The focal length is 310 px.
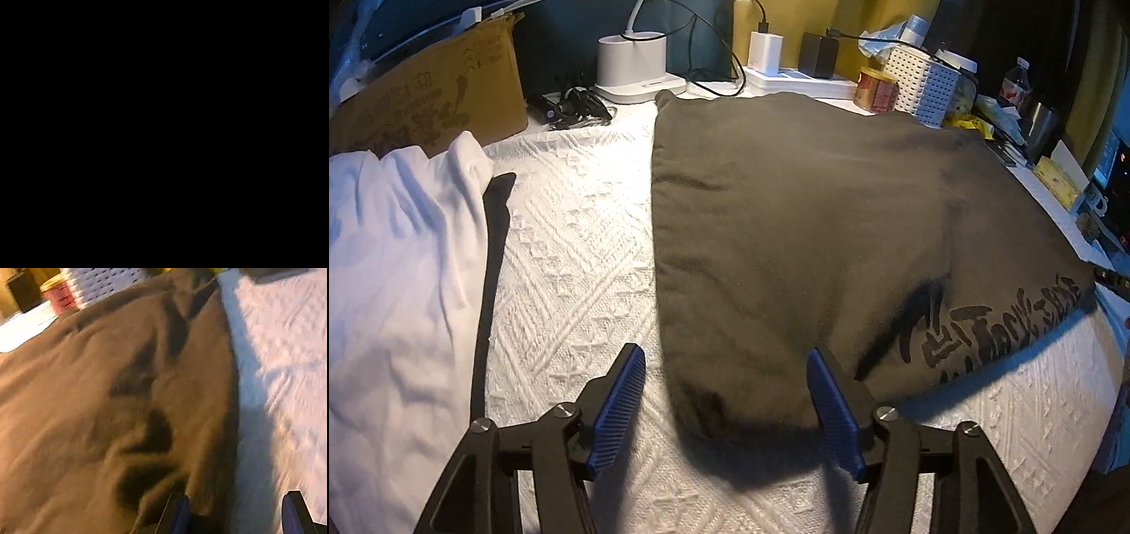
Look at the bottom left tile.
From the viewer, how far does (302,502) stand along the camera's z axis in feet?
0.317

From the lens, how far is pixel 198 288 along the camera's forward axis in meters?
0.295

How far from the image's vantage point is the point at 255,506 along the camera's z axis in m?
0.127

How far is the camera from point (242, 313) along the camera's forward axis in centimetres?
25.1

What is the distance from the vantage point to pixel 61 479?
0.179 metres

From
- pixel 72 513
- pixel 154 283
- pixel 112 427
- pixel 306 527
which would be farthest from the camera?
pixel 154 283

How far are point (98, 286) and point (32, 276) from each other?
0.161 meters

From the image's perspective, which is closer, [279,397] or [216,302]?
[279,397]

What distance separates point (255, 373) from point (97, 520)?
129 millimetres

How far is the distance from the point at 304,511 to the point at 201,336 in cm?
16.9

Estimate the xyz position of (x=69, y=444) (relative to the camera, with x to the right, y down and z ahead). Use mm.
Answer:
(-63, 28, 197)

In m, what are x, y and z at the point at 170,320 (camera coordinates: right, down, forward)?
(0.005, -0.069, 0.263)

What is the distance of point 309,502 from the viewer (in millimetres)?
118

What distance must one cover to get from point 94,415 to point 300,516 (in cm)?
14.9

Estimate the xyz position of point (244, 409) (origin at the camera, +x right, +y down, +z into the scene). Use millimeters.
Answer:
(46, 5, 172)

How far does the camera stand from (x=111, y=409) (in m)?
0.201

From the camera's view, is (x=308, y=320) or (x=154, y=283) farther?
(x=154, y=283)

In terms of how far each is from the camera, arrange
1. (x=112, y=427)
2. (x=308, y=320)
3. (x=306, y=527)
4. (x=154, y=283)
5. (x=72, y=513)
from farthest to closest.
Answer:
(x=154, y=283) > (x=308, y=320) > (x=112, y=427) > (x=72, y=513) > (x=306, y=527)

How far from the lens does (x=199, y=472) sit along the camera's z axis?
144mm

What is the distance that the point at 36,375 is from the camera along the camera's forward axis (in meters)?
0.295

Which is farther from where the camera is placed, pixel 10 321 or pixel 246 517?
pixel 10 321

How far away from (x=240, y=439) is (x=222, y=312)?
13.7 cm

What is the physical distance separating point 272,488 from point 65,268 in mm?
343
